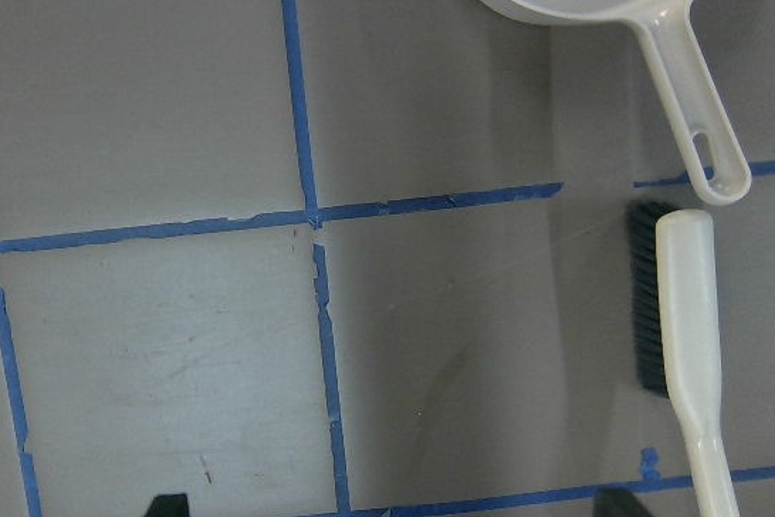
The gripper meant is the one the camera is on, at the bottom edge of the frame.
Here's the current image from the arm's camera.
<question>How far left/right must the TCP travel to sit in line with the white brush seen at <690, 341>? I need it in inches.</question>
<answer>Right: 8.9 inches</answer>
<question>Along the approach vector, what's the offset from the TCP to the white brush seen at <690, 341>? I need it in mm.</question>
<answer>Roughly 287 millimeters</answer>
